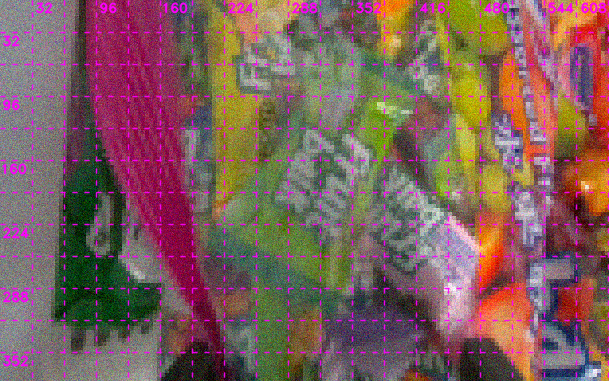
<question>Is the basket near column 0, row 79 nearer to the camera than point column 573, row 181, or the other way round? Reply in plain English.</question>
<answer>The basket near column 0, row 79 is in front.</answer>
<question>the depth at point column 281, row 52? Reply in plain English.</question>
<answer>8.6cm.</answer>
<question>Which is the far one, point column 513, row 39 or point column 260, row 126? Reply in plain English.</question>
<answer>Point column 513, row 39.</answer>
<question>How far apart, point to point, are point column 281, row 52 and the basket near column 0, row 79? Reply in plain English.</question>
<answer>About 5.4cm, straight-line.</answer>
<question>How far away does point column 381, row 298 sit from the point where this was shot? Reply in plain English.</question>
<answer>Its depth is about 9.2cm.</answer>
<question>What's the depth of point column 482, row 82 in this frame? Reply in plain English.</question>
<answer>Maybe 11.4cm.</answer>
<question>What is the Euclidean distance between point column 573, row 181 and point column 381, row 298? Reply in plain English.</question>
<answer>Somewhere around 12.6cm.</answer>
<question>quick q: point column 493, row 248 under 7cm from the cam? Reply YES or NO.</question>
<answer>NO</answer>
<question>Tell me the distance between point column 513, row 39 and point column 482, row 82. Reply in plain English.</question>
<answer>Around 2.6cm.</answer>
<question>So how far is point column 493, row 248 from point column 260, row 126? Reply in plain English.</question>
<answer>The distance is about 6.5cm.</answer>
